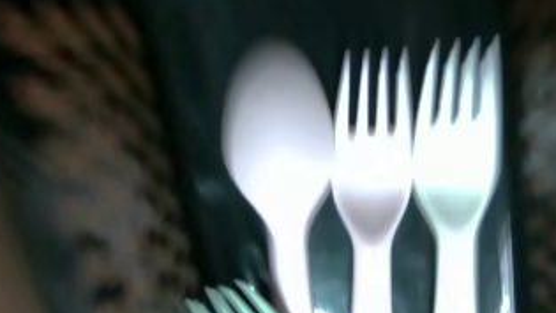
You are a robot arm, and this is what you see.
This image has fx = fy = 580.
[request] Tell me how far into the scene the surface at <385, 29> sits, measured from the camera.
A. 0.18 m B. 0.11 m
[reply] A.
[request] How far away from the viewer does the surface at <18, 165> sit?
A. 0.21 m B. 0.34 m C. 0.13 m D. 0.56 m
[reply] A.
[request] From the camera, how far is the surface at <103, 282>?
A. 0.73 m B. 0.21 m C. 0.32 m D. 0.49 m
[reply] B.
[request] Checking: how far is the surface at <396, 160> from my camera right now?
A. 0.08 m B. 0.12 m C. 0.19 m
[reply] C.
[request] Estimate how far from the lens the surface at <221, 71> is.
A. 0.05 m B. 0.19 m C. 0.10 m D. 0.02 m
[reply] B.
[request] How far is the surface at <549, 303> from where the picture was taken?
A. 0.32 m B. 0.82 m C. 0.20 m D. 0.51 m
[reply] C.
